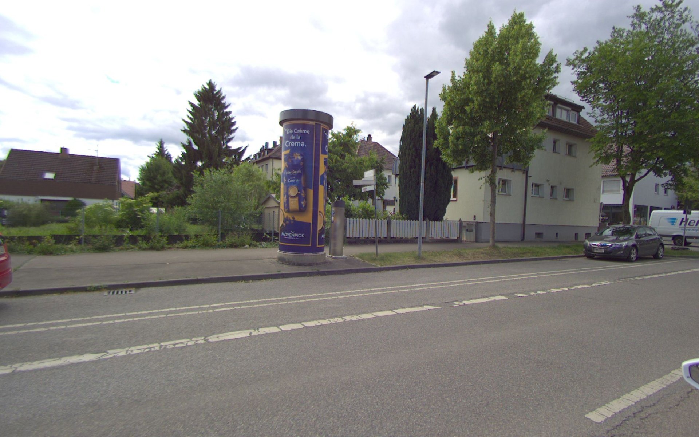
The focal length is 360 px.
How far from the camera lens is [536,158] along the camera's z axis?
2214cm

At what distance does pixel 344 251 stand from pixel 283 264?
317cm

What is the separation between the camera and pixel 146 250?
34.4 feet

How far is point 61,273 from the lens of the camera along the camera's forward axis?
738 cm

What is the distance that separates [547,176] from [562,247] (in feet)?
23.9

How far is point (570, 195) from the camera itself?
80.2 feet

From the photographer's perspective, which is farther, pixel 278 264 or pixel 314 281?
pixel 278 264

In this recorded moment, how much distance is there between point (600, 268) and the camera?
11.3 meters

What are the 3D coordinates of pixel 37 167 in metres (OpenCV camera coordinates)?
(-37.67, -6.16, 42.88)

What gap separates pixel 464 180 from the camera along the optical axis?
20.6 metres

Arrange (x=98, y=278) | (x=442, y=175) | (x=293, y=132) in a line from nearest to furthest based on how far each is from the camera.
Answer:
(x=98, y=278) < (x=293, y=132) < (x=442, y=175)

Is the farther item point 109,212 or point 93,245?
point 109,212

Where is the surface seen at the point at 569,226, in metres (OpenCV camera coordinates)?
(14.87, 0.34, 24.55)

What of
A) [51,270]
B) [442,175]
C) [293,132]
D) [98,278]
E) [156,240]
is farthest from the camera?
[442,175]

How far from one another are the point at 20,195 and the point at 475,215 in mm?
50207

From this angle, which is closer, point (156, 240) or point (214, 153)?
point (156, 240)

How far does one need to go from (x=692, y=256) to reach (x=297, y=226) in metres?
17.8

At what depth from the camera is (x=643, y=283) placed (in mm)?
8635

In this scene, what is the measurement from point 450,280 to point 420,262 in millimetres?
2931

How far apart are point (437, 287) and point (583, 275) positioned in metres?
5.05

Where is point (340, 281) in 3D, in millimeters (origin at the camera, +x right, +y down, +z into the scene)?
(-271, 1294, 8019)

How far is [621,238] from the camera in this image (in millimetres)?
14843

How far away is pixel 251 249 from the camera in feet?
38.1
